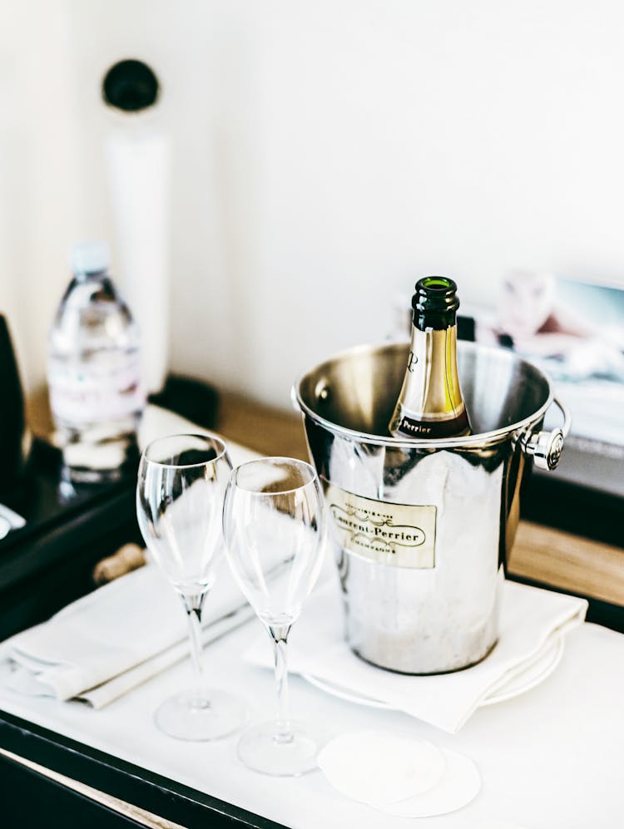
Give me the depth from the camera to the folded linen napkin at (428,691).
1082 mm

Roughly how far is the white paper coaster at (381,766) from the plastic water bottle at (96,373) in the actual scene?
509 mm

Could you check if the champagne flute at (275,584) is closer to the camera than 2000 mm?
yep

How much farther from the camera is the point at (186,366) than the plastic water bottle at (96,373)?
338 mm

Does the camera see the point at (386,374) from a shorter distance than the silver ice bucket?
nope

